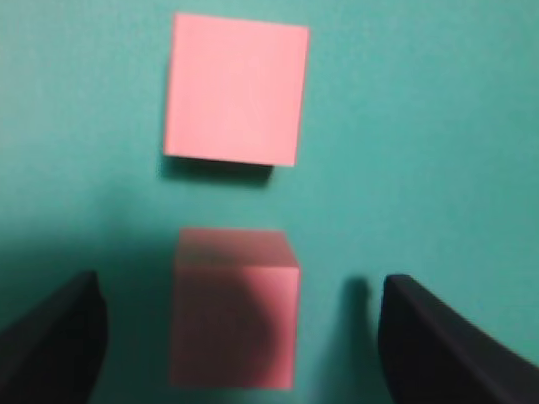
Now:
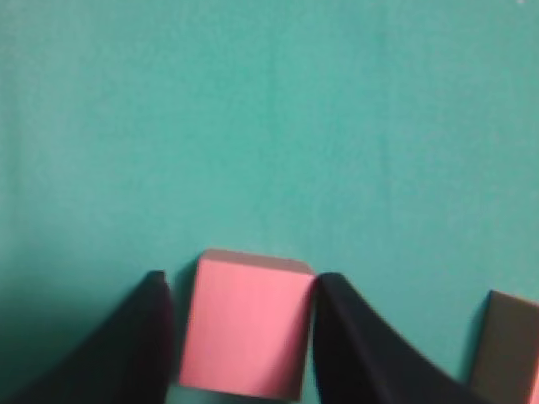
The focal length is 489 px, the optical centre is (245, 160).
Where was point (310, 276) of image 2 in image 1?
moved
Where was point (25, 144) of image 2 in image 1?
out of view
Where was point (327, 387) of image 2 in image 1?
on the gripper
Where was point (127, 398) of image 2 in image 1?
on the gripper
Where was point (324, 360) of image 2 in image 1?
on the gripper
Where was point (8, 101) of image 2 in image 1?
out of view
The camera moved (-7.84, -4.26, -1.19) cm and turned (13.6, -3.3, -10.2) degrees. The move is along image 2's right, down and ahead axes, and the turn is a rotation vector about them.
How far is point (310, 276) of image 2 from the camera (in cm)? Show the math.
In image 1: it moved, so can't triangulate
Depth: about 11.9 cm
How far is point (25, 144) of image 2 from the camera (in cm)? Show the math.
In image 1: out of view, so can't triangulate
Depth: about 14.7 cm
